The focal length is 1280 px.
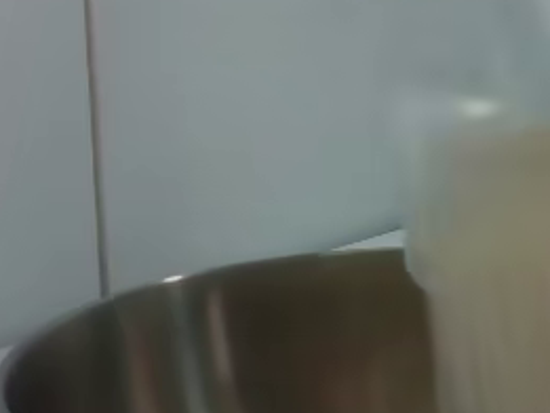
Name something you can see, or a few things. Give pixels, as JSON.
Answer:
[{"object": "cup", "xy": [540, 165]}]

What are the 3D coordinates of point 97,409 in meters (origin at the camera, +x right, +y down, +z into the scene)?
(-0.046, 0.053, 0.334)

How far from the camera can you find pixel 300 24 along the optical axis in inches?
31.73

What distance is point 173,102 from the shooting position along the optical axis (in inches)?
28.65

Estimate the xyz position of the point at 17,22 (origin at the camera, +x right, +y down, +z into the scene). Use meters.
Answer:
(-0.126, -0.091, 0.639)

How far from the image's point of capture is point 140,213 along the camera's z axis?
28.23 inches

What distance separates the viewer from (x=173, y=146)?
73.2 centimetres

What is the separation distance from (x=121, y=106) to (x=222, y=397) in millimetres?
348

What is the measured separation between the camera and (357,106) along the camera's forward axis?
0.86 meters

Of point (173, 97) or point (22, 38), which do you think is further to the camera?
point (173, 97)

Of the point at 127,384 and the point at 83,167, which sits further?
the point at 83,167

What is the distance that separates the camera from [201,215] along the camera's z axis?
75.6 cm

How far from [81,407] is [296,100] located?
1.647 feet

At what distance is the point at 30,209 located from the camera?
65.8 cm

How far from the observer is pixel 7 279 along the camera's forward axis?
652 millimetres

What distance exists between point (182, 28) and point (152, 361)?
39.5cm

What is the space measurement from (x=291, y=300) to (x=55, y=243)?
11.94 inches

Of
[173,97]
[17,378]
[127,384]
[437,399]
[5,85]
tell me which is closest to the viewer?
[17,378]
